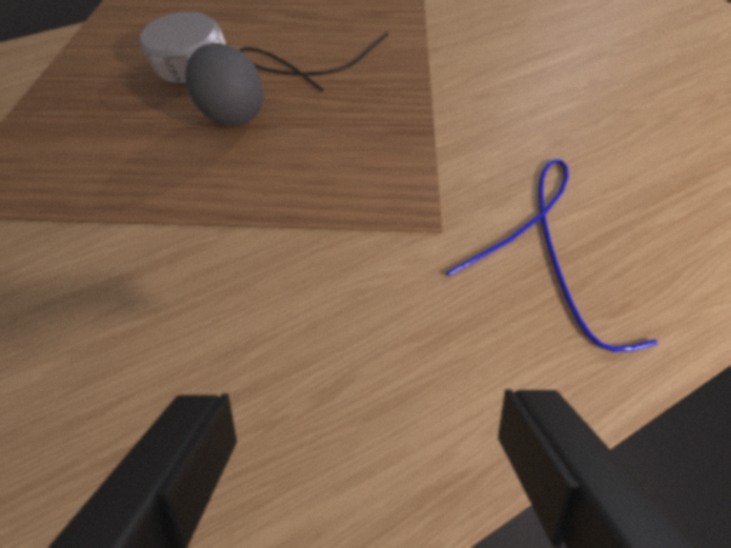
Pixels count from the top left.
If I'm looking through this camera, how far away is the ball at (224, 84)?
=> approximately 26.0 centimetres
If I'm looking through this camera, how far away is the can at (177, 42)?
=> approximately 32.0 centimetres
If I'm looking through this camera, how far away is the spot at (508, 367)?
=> approximately 20.6 centimetres
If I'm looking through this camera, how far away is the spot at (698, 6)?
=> approximately 40.4 centimetres
